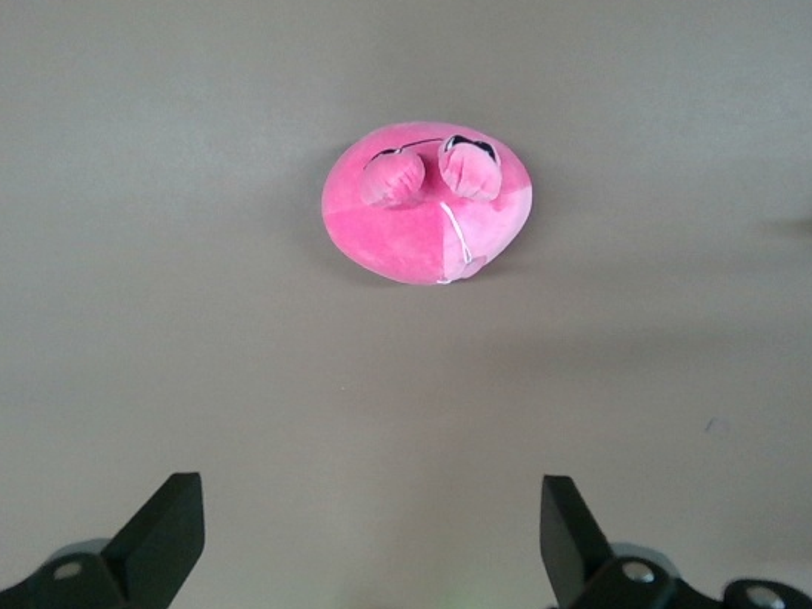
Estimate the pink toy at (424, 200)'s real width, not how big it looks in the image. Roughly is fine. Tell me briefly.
The physical width of the pink toy at (424, 200) comes out to 19cm.

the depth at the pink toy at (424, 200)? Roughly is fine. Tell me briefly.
The camera is separated from the pink toy at (424, 200) by 46cm.

